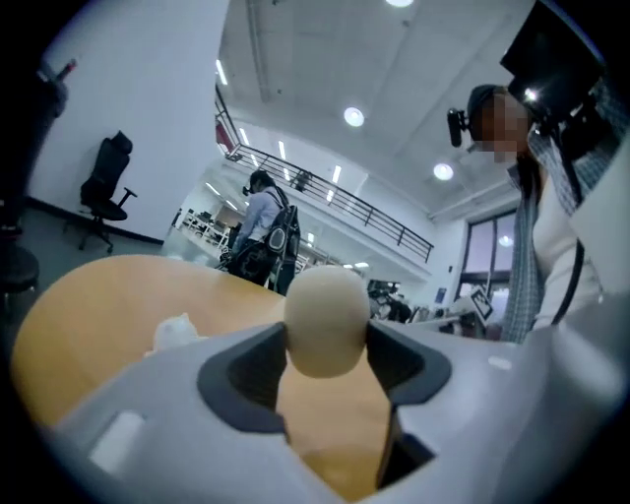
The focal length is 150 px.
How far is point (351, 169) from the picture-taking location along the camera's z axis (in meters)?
4.31

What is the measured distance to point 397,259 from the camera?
383.3 cm

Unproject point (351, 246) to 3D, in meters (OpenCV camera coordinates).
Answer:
(0.964, -0.124, 4.172)

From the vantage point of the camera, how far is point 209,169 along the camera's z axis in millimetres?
3434

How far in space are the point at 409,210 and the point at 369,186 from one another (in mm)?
1465

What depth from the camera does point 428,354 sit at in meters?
0.04

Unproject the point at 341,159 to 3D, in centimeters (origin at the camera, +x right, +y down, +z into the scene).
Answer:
(67.9, -270.6, 397.7)

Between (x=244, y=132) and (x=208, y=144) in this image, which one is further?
(x=244, y=132)

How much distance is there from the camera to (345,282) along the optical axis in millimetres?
88

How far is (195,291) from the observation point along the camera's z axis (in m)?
0.33

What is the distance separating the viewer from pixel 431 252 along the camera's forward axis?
4074mm

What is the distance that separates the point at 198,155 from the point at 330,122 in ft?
11.95

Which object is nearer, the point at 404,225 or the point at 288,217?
the point at 288,217

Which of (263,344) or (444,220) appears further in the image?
(444,220)

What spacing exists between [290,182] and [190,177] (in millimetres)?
2377

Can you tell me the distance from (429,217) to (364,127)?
3443mm

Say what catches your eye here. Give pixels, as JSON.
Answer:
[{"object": "crumpled white wrapper", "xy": [176, 332]}]

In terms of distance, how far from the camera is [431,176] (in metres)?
3.78
